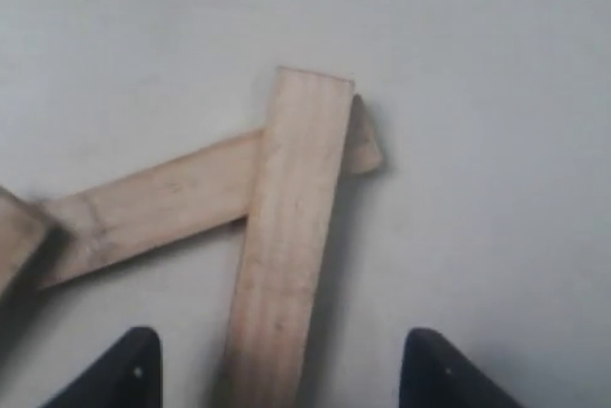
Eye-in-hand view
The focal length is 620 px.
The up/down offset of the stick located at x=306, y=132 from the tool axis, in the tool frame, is 4 centimeters up.
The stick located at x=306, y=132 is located 5 centimeters from the end effector's fingertips.
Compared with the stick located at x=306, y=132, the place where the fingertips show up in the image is lower.
